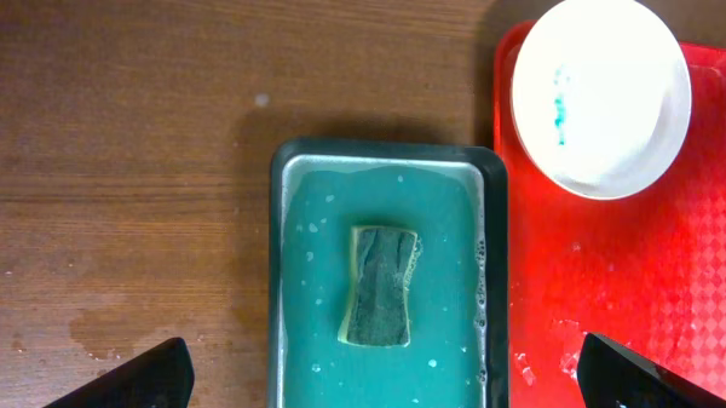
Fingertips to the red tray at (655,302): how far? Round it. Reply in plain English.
About 0.40 m.
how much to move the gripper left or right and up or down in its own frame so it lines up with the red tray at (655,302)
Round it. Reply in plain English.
It's 0.27 m to the right and 0.17 m down.
